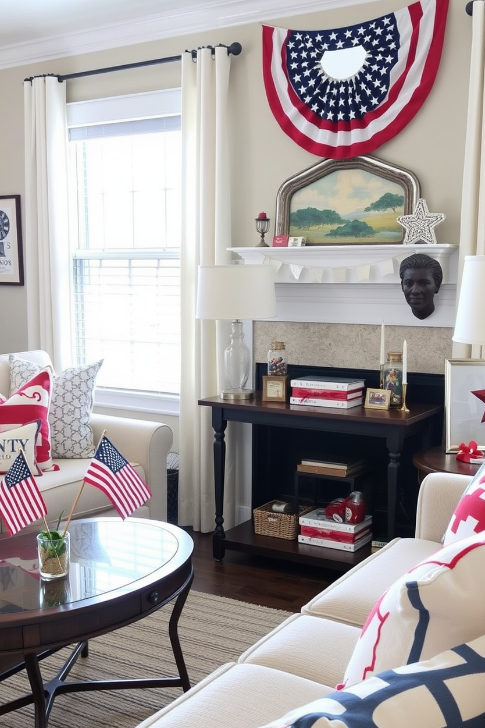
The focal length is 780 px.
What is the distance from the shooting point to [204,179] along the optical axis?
4076 mm

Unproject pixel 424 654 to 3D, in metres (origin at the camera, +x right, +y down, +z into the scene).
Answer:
(0.25, 0.40, 1.06)

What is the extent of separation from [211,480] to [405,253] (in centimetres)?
159

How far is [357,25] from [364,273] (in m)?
1.15

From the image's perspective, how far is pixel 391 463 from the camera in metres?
3.20

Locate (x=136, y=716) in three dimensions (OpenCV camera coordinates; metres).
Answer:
(-0.32, 1.08, 2.35)

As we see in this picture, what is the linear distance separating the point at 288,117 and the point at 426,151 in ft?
2.40

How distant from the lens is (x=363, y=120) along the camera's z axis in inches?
146

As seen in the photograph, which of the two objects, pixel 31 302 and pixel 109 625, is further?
pixel 31 302

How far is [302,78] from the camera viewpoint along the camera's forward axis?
386cm

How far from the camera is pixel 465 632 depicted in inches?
41.6

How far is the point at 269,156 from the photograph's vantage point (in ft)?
13.2

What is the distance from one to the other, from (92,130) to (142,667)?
3251 millimetres

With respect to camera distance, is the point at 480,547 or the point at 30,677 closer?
the point at 480,547

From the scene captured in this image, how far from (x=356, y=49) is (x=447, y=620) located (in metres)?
3.22

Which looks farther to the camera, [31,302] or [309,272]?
[31,302]

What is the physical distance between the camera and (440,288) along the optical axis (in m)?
3.57

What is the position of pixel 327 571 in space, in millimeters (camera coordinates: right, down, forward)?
(404, 984, 3651)

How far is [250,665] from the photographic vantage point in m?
1.74

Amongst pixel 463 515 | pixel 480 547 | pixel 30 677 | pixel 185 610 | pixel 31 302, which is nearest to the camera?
pixel 480 547

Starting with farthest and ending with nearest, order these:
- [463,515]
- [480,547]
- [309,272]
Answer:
[309,272] > [463,515] > [480,547]

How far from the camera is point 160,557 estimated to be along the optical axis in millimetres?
2310

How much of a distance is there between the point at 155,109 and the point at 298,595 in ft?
9.02
